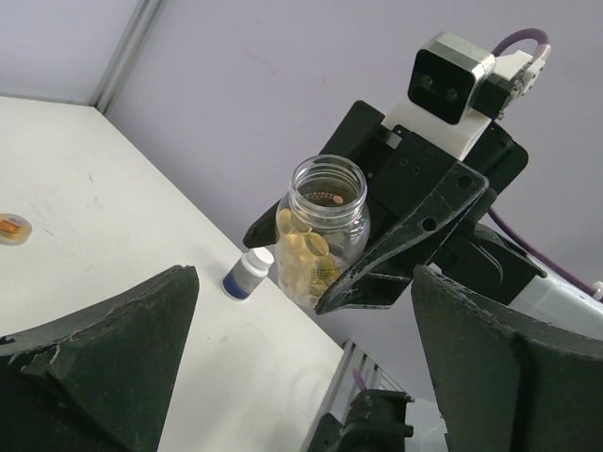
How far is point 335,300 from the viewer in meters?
0.19

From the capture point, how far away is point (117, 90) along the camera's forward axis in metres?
0.78

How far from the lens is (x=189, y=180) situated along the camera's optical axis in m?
0.77

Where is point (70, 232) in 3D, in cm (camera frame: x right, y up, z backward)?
(-30.2, -0.3, -47.7)

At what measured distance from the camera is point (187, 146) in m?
0.75

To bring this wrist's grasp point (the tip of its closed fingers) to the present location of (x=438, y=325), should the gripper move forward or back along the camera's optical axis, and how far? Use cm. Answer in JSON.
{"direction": "back", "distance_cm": 3.2}

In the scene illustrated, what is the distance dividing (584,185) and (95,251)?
69.9 cm

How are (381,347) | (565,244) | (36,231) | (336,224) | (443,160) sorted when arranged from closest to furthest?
1. (336,224)
2. (443,160)
3. (36,231)
4. (565,244)
5. (381,347)

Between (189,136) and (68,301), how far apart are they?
0.44m

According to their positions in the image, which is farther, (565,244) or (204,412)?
(565,244)

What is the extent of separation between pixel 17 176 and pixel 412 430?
574 millimetres

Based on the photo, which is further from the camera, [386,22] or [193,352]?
[386,22]

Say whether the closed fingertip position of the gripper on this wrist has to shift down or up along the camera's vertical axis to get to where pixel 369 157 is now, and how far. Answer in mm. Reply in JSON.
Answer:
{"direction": "up", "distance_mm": 69}

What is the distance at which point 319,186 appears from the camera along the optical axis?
0.18 m

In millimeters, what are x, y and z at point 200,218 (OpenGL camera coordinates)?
(-192, 20, -699)

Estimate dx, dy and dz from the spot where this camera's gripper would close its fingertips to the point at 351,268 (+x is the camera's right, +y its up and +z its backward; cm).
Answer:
(2.6, -0.2, -4.4)

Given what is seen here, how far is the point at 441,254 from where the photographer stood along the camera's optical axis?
298mm

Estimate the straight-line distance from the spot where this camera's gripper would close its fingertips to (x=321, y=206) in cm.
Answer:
4.5

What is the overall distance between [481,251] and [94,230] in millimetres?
481

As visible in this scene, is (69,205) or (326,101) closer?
(69,205)

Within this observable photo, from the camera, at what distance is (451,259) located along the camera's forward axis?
29.6 centimetres

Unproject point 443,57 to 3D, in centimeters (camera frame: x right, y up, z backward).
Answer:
(8.2, 10.0, -21.2)

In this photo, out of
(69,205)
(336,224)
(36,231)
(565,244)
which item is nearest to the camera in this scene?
(336,224)

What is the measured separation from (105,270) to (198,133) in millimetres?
370

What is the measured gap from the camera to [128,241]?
0.54 m

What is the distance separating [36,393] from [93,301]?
0.42 meters

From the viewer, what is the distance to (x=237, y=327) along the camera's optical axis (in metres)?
0.55
